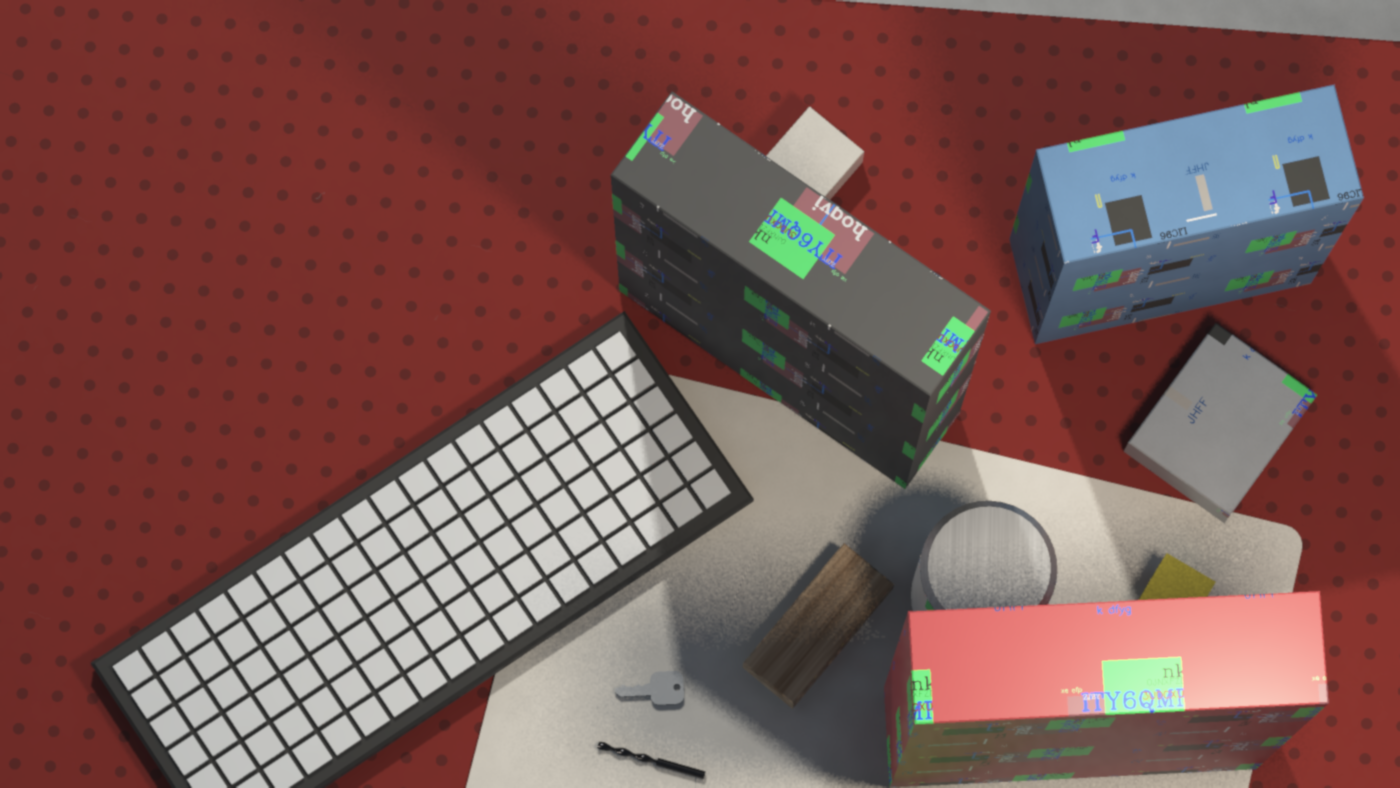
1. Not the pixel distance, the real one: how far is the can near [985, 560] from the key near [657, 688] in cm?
21 cm
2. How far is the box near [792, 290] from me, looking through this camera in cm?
227 cm
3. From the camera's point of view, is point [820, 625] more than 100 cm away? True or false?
true
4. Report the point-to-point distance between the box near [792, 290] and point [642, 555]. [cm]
29 cm
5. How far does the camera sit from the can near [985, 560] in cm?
241 cm
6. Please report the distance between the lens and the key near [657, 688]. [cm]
250 cm
